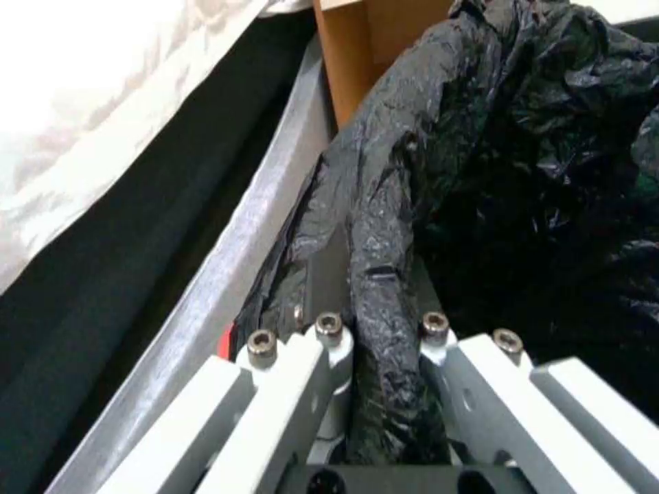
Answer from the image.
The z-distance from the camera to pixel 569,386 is 7.3 cm.
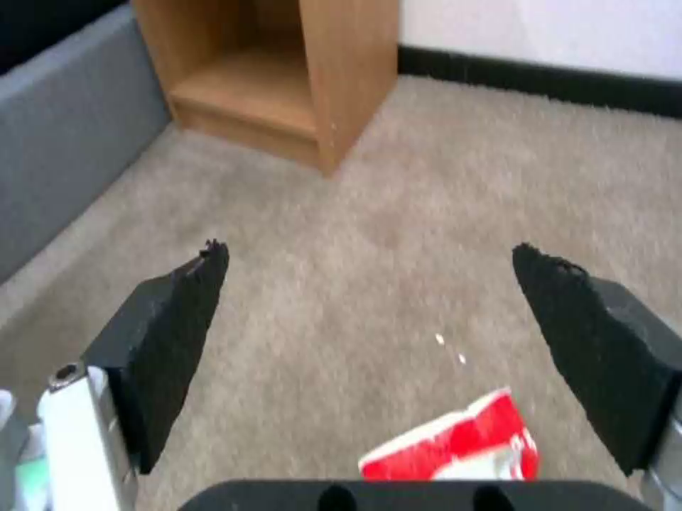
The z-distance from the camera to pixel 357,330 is 43.5 cm.
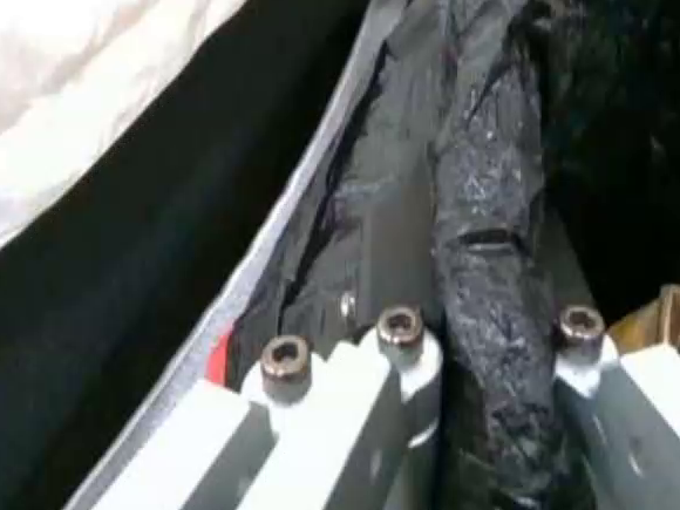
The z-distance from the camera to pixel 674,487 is 7.0 cm.
